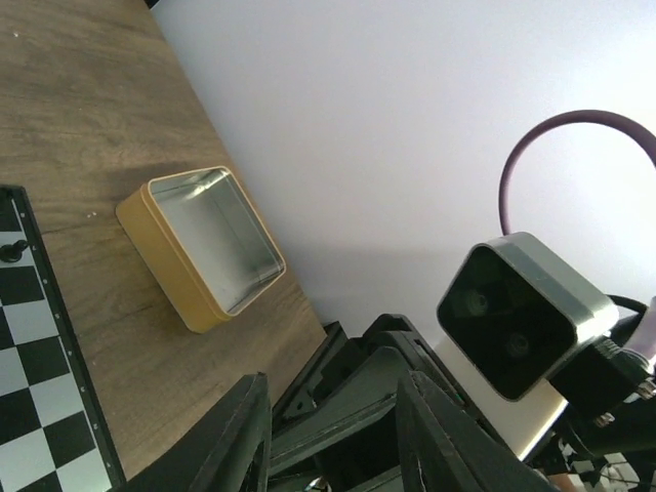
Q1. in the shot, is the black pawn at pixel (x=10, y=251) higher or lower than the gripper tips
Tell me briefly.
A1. The black pawn at pixel (x=10, y=251) is higher in the shot.

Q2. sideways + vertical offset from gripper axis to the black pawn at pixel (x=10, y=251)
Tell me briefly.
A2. Go 25.9 cm left and 6.4 cm down.

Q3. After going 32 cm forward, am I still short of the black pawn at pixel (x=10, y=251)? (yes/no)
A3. No

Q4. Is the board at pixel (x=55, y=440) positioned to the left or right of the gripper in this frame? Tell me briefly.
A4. Confirmed: left.

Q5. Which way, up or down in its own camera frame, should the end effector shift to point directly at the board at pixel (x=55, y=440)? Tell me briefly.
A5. It's down.

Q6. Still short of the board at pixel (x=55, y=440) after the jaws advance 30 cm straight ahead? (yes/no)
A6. No

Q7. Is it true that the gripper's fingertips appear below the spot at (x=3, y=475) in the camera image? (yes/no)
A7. No.

